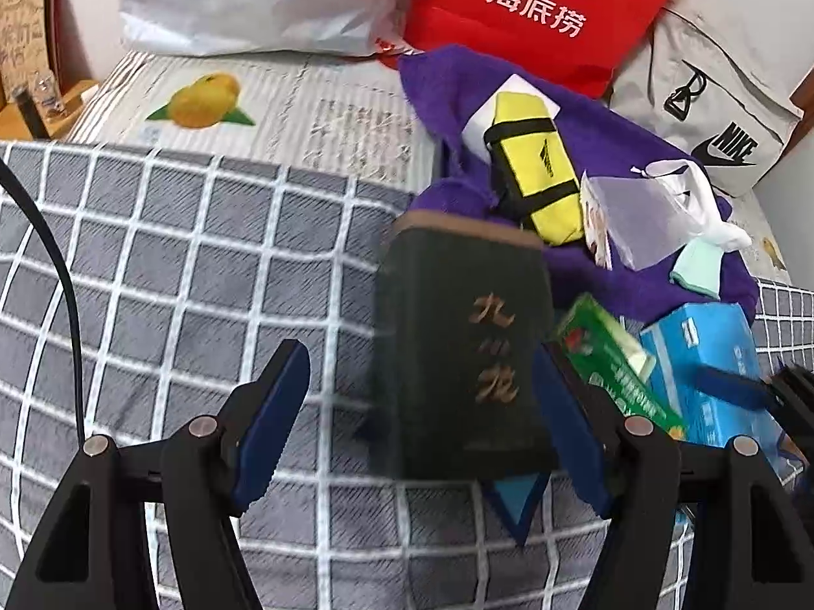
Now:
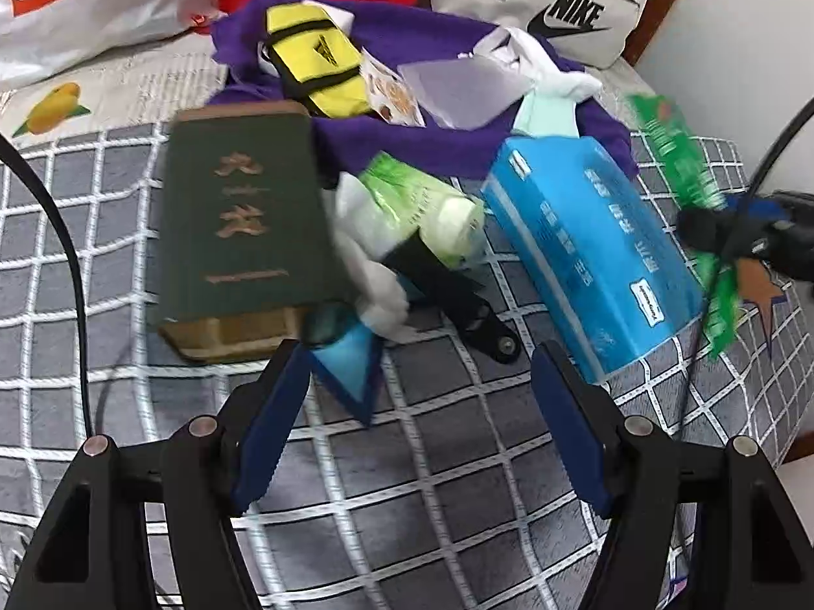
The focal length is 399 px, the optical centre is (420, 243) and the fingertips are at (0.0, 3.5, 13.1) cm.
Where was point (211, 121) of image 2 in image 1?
[459, 237]
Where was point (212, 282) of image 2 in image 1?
[464, 448]
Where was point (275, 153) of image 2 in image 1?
[524, 302]
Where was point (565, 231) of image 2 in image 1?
[710, 405]
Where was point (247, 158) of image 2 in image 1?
[500, 303]
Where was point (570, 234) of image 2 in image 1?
[713, 409]
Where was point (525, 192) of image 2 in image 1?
[686, 358]
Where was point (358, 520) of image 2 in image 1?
out of view
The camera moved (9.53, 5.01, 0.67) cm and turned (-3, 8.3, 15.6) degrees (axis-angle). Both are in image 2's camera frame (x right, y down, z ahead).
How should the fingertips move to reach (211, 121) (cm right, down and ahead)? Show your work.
In image 1: (459, 237)
Lens distortion: too large to triangulate
Depth by eye ≈ 17.6 cm
Right of the camera ≈ -10.6 cm
Down from the camera ≈ -6.2 cm
From the fingertips = (right, down, depth) - fingertips = (-10.6, -6.2, 17.6) - (0.0, 3.5, 13.1) = (-10.6, -9.7, 4.5) cm
Between the fingers? no
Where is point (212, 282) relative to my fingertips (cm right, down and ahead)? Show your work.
In image 1: (464, 448)
Lens distortion: too large to triangulate
Depth by eye ≈ 13.5 cm
Right of the camera ≈ -7.8 cm
Down from the camera ≈ 1.4 cm
From the fingertips = (right, down, depth) - fingertips = (-7.8, 1.4, 13.5) - (0.0, 3.5, 13.1) = (-7.8, -2.1, 0.4) cm
Between the fingers? no
